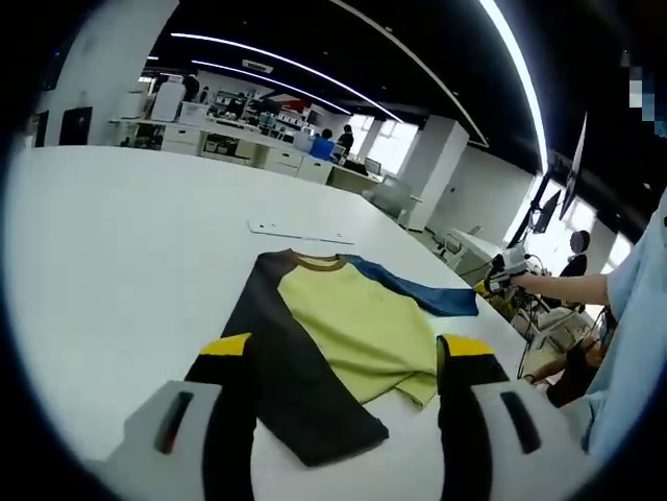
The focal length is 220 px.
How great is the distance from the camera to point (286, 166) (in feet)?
7.44

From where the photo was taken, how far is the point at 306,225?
1.960 feet

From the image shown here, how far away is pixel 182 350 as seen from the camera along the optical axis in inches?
6.74

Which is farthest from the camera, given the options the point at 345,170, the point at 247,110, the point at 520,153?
the point at 247,110

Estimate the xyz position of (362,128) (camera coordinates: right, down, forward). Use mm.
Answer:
(531, -3450, 5939)

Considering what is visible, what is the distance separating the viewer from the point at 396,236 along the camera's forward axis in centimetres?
87.6

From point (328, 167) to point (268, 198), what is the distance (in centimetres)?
201.8

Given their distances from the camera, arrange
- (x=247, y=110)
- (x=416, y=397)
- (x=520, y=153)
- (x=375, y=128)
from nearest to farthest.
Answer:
(x=416, y=397), (x=520, y=153), (x=247, y=110), (x=375, y=128)

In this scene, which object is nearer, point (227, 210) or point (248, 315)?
point (248, 315)

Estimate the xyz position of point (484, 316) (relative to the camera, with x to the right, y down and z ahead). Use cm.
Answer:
(43.2, 22.4, 55.3)

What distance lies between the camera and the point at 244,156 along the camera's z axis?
4124 millimetres

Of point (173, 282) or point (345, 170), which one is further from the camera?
point (345, 170)

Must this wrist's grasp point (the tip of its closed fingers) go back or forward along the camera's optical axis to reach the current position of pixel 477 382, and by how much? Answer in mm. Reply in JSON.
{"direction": "back", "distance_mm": 65}

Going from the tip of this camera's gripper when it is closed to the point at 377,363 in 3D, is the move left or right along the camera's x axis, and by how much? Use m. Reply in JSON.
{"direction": "right", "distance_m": 0.047}

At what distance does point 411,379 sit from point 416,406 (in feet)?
0.14

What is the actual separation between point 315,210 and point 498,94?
3356 mm

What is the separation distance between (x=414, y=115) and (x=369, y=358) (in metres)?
5.71

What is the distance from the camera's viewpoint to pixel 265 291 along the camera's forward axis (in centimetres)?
31.2

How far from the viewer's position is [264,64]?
415.3 centimetres

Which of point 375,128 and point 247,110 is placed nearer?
point 247,110

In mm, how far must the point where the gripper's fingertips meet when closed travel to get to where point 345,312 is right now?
230

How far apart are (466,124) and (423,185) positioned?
1717 millimetres

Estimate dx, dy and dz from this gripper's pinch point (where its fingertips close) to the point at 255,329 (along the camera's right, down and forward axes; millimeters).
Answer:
(-108, 56, 120)

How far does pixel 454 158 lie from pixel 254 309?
4949 mm

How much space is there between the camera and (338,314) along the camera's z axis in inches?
13.18

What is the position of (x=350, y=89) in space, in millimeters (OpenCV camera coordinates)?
(153, -3766, 4389)

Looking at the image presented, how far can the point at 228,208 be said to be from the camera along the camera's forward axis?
19.56 inches
